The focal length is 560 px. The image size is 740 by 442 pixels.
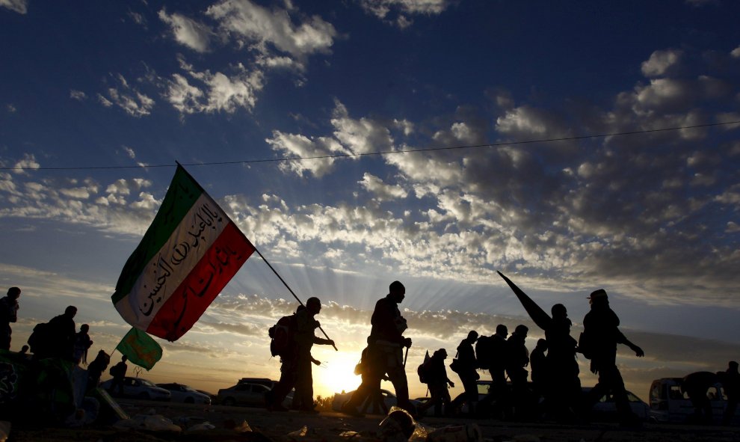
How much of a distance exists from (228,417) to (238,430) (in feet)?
9.99

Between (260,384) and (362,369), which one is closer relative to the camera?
(362,369)

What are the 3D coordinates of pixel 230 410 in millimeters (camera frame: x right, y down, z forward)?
(-2832, 3842, 11438)

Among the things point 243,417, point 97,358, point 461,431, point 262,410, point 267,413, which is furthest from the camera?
point 97,358

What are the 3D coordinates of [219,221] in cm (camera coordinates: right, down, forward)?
(-241, 0, 900)

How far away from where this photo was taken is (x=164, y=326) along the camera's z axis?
7.96 metres

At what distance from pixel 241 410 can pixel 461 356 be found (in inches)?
172

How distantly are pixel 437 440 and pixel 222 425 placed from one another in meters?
1.88

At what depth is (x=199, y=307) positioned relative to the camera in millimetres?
8344

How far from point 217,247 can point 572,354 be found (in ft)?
18.7

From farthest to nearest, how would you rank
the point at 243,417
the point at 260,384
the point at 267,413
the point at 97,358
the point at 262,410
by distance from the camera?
the point at 260,384
the point at 97,358
the point at 262,410
the point at 267,413
the point at 243,417

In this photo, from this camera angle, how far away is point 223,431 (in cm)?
397

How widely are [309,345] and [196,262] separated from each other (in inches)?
84.1

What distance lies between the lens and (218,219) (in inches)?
354

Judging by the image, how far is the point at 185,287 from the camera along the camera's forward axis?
8328mm

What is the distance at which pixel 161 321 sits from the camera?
7910mm

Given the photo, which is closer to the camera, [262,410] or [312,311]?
[312,311]

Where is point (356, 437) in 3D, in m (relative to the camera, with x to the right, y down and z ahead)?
(-0.10, 1.63, 4.24)

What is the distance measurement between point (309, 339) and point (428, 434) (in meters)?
4.79

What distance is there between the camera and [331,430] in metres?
5.29

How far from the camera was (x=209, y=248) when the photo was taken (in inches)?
344

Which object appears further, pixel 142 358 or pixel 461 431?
pixel 142 358

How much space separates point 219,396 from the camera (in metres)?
33.5
